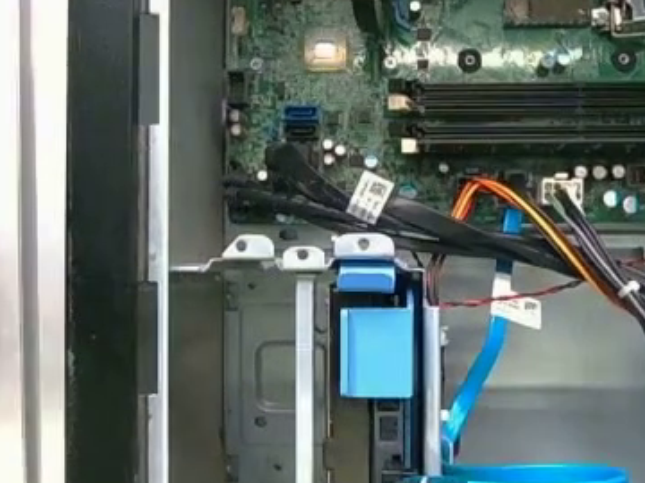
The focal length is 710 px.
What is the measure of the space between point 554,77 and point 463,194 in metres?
0.083

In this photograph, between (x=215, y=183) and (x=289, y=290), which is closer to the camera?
(x=215, y=183)

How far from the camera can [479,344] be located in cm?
35.6

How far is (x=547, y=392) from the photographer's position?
353 mm

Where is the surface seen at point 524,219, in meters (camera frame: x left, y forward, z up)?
(-0.087, 0.303, 0.010)

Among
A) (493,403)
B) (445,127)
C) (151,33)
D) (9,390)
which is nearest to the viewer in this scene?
(151,33)

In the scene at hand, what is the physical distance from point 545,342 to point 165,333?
21.8cm

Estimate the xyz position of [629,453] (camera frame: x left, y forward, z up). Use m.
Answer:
(-0.156, 0.348, -0.108)

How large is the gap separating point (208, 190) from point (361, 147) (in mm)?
77

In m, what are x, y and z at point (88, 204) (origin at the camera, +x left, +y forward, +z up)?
(0.064, 0.201, 0.010)

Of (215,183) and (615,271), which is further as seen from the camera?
(215,183)

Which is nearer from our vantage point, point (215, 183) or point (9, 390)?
point (215, 183)

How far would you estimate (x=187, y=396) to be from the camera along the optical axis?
0.979 ft

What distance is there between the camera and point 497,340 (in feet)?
0.949

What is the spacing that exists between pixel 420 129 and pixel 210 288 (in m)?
0.125

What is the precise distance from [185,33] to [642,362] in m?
0.268

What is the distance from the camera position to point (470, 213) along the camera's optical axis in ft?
1.072

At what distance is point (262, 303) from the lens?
0.370 m

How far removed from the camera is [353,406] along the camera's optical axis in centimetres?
21.1

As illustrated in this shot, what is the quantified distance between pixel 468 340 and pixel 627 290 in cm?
9.8

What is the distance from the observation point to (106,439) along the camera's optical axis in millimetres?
199

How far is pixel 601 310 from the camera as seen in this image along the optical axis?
0.352 meters

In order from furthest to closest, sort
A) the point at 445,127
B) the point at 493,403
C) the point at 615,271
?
1. the point at 493,403
2. the point at 445,127
3. the point at 615,271
